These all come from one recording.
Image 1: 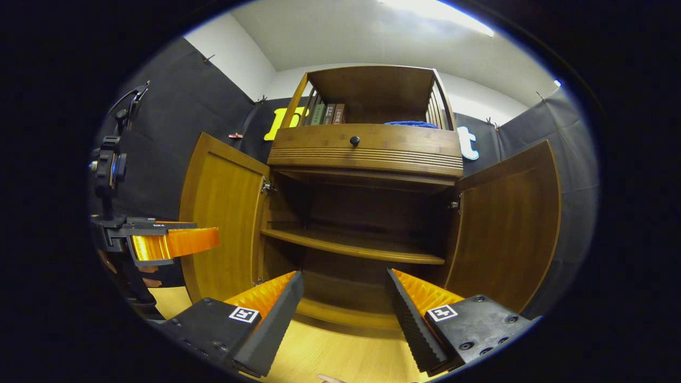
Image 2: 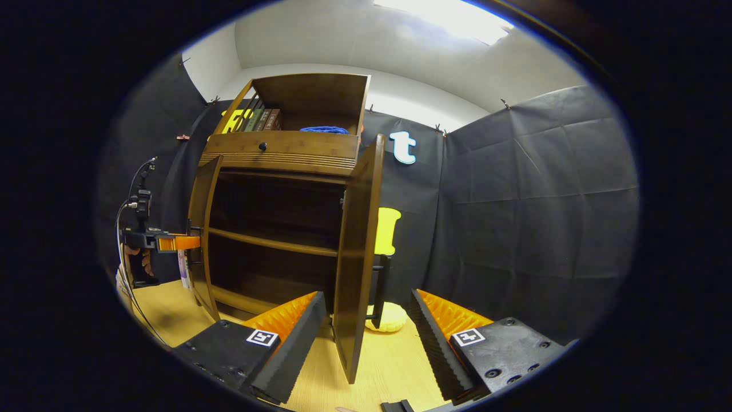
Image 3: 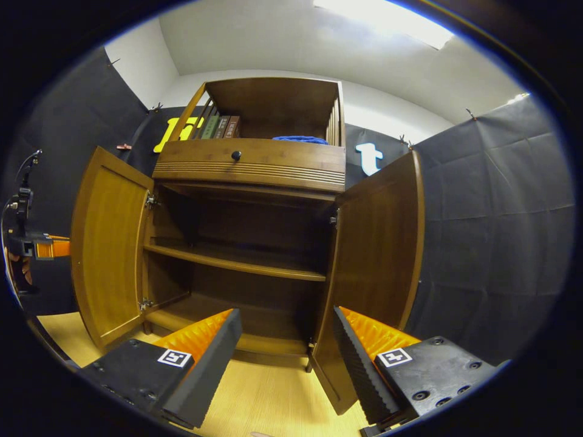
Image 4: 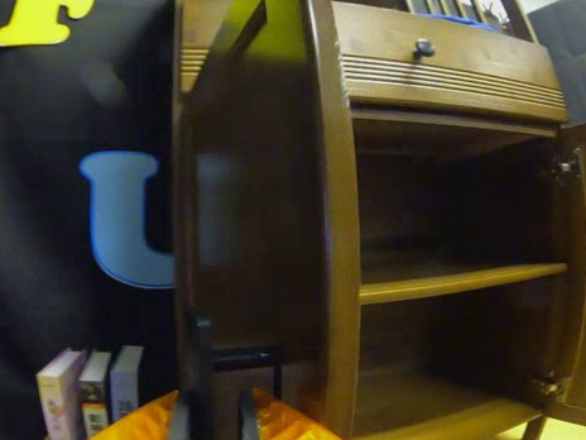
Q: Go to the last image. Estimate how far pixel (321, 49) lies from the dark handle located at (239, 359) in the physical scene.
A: Approximately 11.8 centimeters.
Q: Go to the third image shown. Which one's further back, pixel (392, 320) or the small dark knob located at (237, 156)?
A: That would be the small dark knob located at (237, 156).
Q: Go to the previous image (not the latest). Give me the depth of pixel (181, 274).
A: Somewhere near 72.5 centimeters.
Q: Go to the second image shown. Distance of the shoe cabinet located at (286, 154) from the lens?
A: I'd say 49.1 centimeters.
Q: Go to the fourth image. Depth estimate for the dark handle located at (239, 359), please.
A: Looks like 13.0 centimeters.
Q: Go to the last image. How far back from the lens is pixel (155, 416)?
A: The camera is 11.0 centimeters from pixel (155, 416).
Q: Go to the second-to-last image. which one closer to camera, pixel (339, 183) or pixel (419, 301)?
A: Pixel (339, 183) is nearer.
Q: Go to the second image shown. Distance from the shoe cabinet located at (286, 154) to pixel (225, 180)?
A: About 37.8 centimeters apart.
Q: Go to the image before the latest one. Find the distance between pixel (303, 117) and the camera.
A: Depth: 90.5 centimeters.
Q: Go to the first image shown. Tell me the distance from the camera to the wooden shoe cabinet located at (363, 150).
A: 44.2 centimeters from the camera.
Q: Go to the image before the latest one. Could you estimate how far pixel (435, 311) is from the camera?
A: About 71.4 centimeters from the camera.
